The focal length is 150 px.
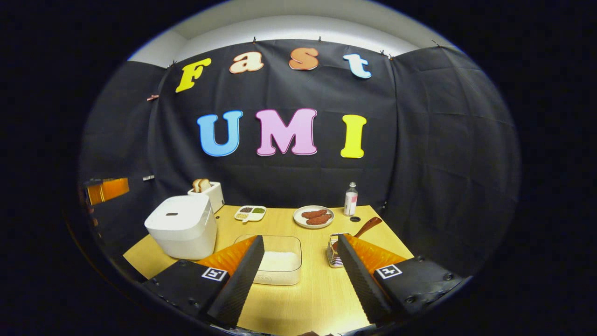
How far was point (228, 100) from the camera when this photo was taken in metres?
0.742

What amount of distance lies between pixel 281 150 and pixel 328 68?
0.708 meters

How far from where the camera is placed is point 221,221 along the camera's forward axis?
25.89 inches

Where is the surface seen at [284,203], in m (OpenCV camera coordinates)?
(-0.090, 0.229, 0.930)

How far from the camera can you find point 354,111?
2.739 ft

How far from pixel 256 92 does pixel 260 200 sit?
76.1cm

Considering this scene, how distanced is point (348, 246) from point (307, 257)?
16.68 inches

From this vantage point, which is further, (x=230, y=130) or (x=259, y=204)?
(x=259, y=204)

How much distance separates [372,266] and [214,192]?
0.823m

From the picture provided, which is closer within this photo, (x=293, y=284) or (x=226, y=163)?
(x=293, y=284)

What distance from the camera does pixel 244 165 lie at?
0.852 meters

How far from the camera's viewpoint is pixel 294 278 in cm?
29.0

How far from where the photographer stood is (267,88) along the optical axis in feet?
2.465

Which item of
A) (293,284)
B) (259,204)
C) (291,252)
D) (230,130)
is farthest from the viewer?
(259,204)

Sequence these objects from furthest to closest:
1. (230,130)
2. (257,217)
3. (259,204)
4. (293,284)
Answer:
(259,204) > (230,130) > (257,217) > (293,284)

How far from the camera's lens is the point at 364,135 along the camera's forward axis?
871mm

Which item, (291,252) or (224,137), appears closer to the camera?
(291,252)

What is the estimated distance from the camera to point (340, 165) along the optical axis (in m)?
0.901

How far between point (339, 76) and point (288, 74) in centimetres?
33.2

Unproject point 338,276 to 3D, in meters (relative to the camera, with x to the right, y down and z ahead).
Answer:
(0.122, 0.360, 0.336)

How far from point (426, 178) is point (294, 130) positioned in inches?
34.56

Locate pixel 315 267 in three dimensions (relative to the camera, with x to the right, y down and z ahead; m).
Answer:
(0.057, 0.349, 0.390)

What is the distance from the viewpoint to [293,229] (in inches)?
24.35
